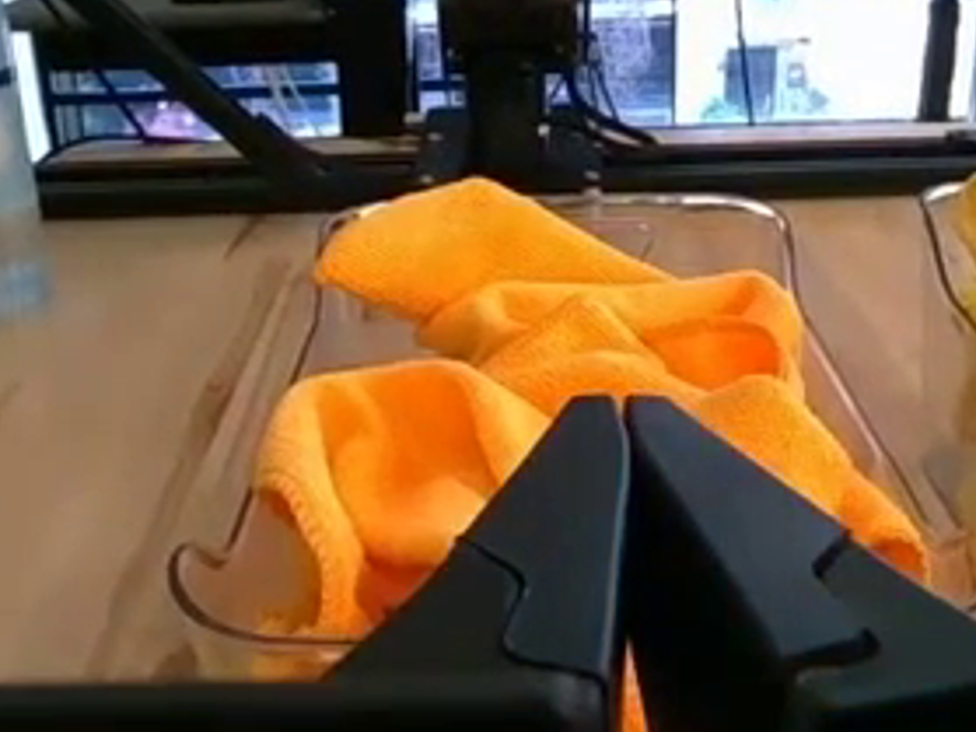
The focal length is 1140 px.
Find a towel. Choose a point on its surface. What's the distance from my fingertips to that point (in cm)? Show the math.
Where the fingertips would meet: at (621, 447), depth ≈ 10.9 cm
Towel: at (554, 320), depth ≈ 37.1 cm
Ahead = object depth - fingertip depth = 37.1 - 10.9 = 26.2 cm
Right of the fingertips ≈ 0.3 cm
Down from the fingertips ≈ 0.3 cm
Straight-line distance = sqrt(ahead^2 + right^2 + down^2) = sqrt(26.2^2 + 0.3^2 + 0.3^2) = 26.2 cm
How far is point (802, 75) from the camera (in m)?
2.95
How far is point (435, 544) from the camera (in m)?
0.28
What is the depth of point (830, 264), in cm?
65.0
